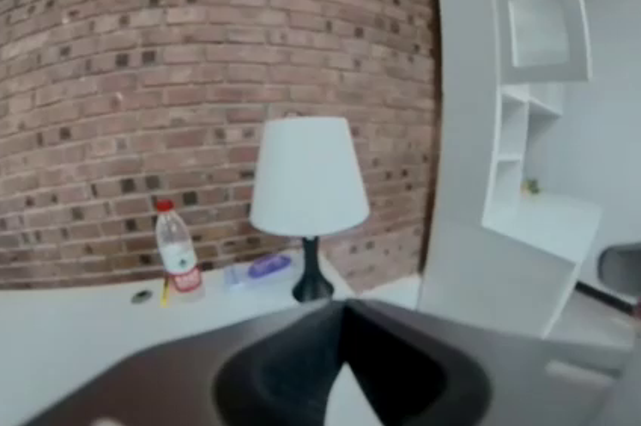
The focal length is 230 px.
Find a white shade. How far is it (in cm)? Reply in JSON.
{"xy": [310, 191], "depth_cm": 32.6}
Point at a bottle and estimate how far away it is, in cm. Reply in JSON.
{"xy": [176, 248], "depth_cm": 37.4}
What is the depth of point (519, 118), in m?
0.81
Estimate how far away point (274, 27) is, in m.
0.59
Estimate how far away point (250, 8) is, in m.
0.54
